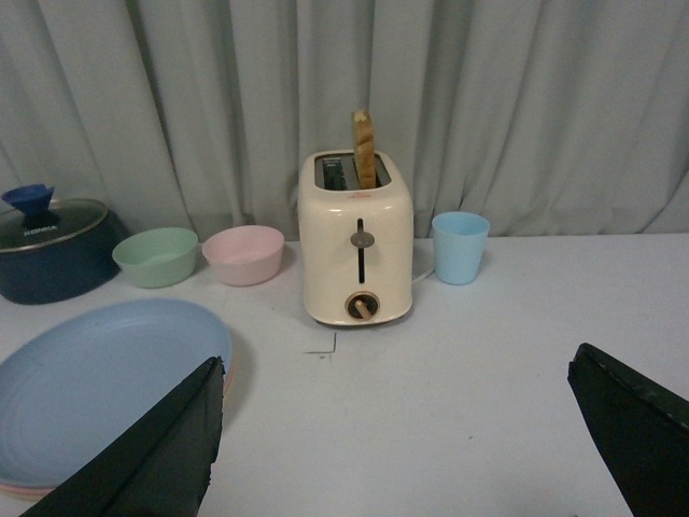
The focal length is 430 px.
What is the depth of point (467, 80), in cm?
56.1
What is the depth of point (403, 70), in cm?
54.9
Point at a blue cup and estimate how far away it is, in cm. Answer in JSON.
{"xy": [453, 264], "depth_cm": 58.4}
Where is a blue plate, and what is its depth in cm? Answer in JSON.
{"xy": [82, 381], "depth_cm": 44.6}
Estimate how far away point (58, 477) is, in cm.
34.9
